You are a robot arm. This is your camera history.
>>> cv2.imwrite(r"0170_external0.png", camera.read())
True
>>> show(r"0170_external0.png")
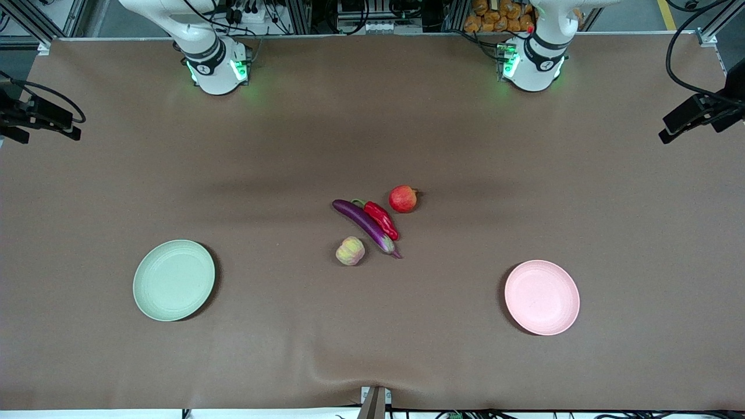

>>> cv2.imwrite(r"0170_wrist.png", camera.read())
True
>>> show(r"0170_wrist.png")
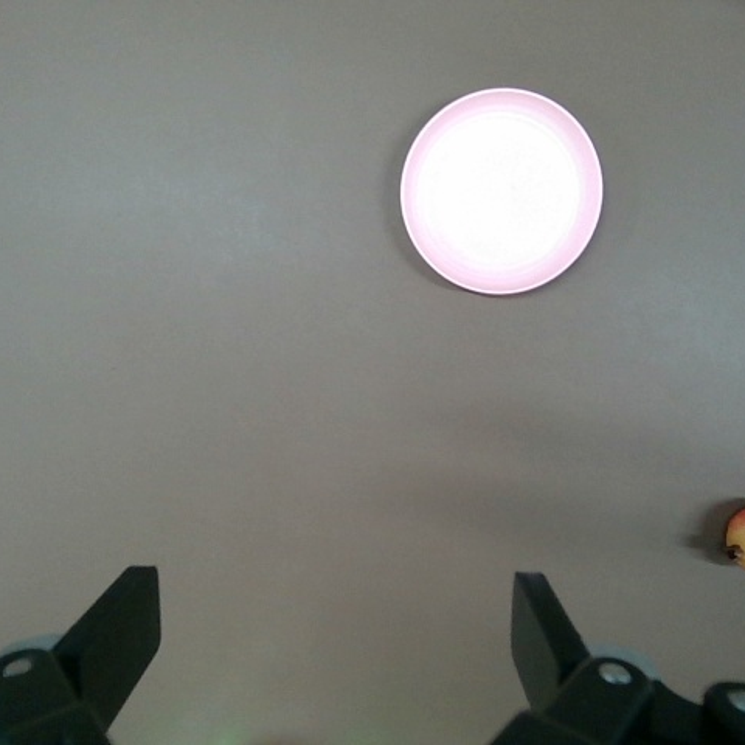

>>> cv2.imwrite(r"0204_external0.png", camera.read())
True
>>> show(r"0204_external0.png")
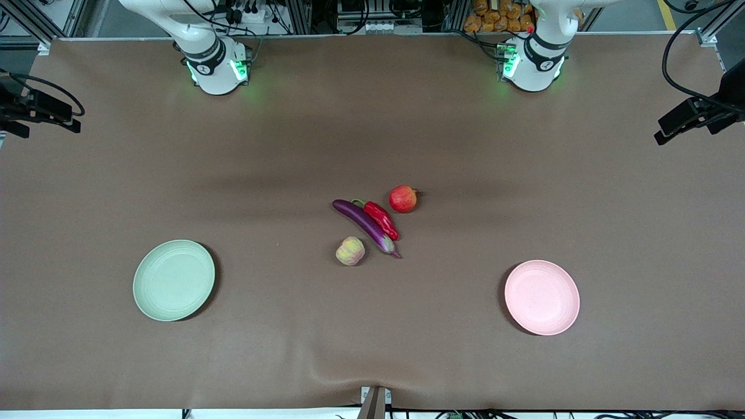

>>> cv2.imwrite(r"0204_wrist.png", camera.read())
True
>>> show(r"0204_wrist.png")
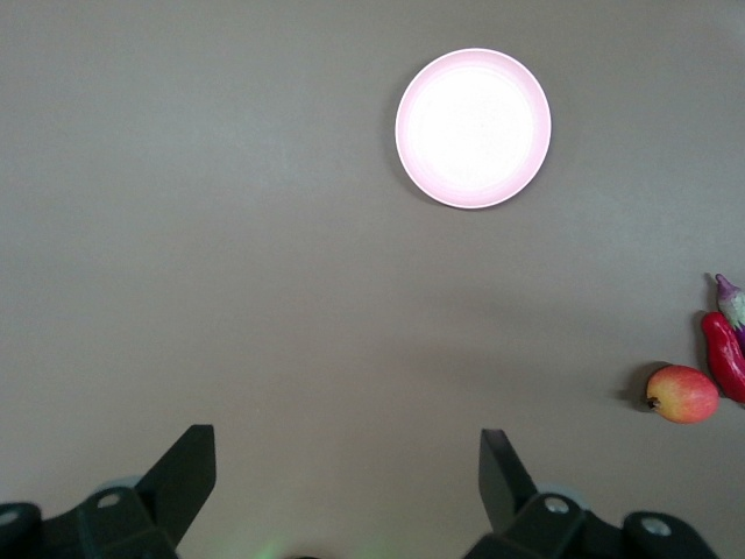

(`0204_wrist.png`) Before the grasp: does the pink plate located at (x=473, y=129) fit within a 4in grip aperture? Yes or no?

No.

